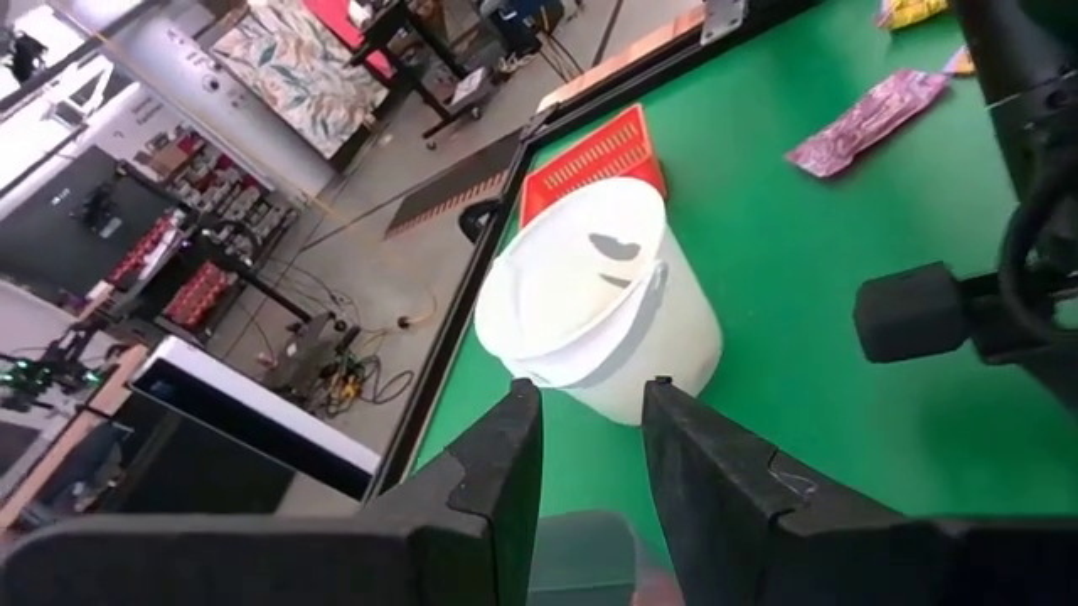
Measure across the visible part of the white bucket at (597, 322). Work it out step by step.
True span ~ 16.5 cm
Opposite edges: (544, 211), (639, 419)
Span in the image = sqrt((639 - 544)**2 + (419 - 211)**2) = 229 px
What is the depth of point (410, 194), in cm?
426.0
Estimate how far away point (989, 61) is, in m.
0.196
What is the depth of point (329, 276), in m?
4.326
